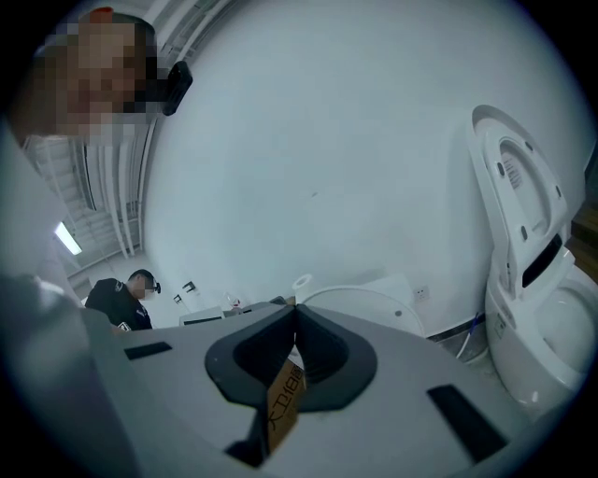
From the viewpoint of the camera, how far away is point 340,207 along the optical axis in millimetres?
519

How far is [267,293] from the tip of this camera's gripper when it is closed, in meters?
0.813

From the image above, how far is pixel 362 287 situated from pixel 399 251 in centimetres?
33.3

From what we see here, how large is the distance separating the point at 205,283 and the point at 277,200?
1145 millimetres

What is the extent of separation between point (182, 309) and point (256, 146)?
307.0 cm

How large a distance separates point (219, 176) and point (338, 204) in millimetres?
652

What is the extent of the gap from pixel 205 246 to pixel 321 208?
90.7 cm

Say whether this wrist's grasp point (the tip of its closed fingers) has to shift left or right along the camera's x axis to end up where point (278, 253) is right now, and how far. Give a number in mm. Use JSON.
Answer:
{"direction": "left", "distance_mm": 95}

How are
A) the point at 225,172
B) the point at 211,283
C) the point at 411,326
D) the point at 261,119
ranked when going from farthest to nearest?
the point at 211,283 > the point at 225,172 > the point at 261,119 > the point at 411,326

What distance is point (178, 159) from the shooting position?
794mm

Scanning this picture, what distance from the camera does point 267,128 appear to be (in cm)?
51.2

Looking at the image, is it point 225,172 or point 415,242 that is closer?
point 415,242

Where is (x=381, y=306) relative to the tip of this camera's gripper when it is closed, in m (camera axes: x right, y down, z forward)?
(0.184, 0.100, 0.154)

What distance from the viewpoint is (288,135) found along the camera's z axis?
49.6 cm

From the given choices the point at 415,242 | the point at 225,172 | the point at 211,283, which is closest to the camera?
the point at 415,242

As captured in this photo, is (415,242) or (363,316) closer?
(363,316)

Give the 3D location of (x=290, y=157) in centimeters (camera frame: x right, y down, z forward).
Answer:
(-3.7, -31.6, 52.4)

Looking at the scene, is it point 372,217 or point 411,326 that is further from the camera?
point 372,217

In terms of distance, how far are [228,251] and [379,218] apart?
85.1cm

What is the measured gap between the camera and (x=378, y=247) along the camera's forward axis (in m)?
0.512

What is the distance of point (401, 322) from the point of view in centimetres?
24.5

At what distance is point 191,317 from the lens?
14.0 centimetres

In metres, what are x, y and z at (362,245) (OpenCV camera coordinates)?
(0.249, 0.037, 0.534)

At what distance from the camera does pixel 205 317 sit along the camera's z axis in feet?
0.491

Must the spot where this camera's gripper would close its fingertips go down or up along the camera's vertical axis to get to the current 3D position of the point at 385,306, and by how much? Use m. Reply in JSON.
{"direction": "down", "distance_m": 0.099}

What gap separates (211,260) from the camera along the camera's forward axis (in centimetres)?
97.1

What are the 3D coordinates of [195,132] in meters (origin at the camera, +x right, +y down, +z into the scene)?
(-0.660, -0.664, 0.659)
